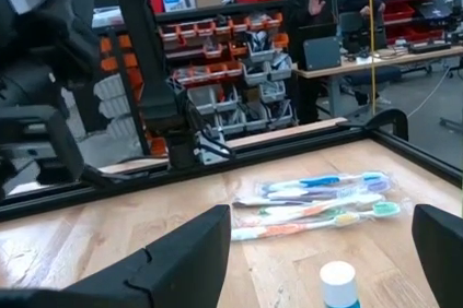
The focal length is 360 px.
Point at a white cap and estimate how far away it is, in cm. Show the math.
Location: (337, 274)
Edge pixels: (322, 286), (354, 283)
Apparent size = √((354 - 322)² + (286 - 283)²) = 32 px
Real size ≈ 2.1 cm
Distance = focal length · real size / apparent size = 360 · 2.1 / 32 = 23.6 cm
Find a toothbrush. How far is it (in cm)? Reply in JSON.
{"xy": [337, 178], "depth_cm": 55.0}
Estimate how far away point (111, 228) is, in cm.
51.3
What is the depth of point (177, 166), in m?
0.649
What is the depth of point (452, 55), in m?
2.545
